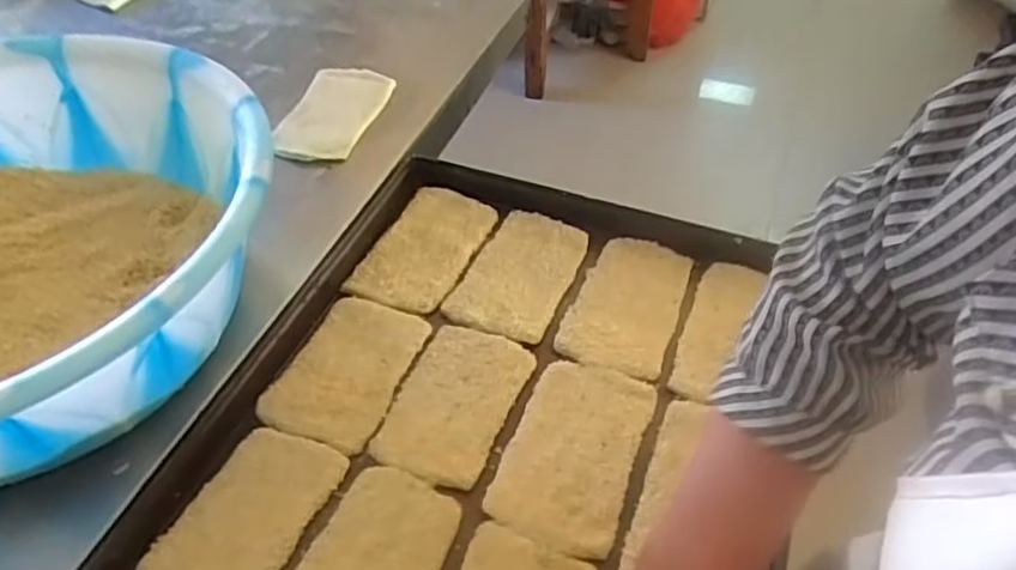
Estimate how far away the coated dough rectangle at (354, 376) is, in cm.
61.2
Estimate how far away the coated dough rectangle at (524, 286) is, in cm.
67.7
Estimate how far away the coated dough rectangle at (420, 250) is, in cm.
70.0
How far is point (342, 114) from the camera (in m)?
0.770
